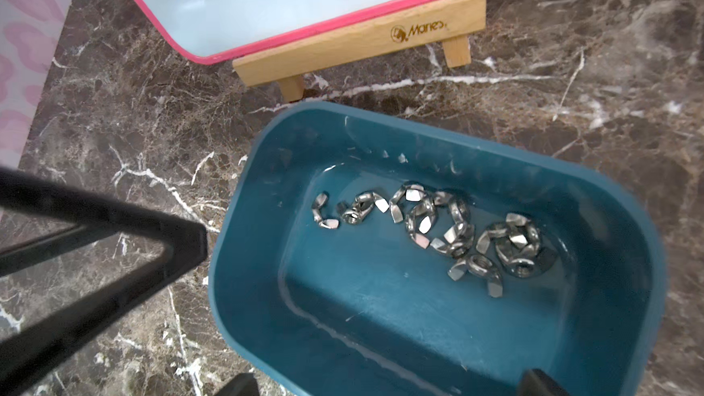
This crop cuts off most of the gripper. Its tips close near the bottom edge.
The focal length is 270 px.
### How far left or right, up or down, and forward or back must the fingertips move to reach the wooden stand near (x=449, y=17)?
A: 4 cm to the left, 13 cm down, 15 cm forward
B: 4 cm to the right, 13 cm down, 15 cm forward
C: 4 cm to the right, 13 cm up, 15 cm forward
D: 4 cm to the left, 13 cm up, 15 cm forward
C: 4 cm to the right, 13 cm up, 15 cm forward

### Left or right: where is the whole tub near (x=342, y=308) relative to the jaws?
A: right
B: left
B: left

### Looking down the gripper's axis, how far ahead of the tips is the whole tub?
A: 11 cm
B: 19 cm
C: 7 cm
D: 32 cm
A: 11 cm

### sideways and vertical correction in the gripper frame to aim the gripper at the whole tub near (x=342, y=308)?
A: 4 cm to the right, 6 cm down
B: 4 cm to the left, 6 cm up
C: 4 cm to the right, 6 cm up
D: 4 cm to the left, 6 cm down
D: 4 cm to the left, 6 cm down

